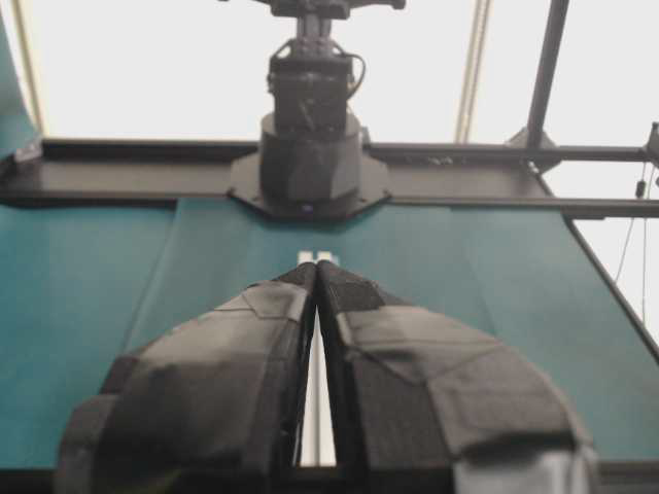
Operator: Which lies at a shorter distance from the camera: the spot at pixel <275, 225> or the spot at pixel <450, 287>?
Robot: the spot at pixel <450, 287>
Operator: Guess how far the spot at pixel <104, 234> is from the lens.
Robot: about 64.3 centimeters
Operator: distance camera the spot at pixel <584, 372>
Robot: about 47.9 centimeters
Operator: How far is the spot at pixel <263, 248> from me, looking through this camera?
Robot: about 60.7 centimeters
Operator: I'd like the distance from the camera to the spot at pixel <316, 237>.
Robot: about 62.7 centimeters
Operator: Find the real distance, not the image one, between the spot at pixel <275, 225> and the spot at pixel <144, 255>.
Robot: about 12.8 centimeters
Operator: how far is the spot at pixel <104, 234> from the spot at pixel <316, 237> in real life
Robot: about 20.9 centimeters
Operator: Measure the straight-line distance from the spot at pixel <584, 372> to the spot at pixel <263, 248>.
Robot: about 29.2 centimeters
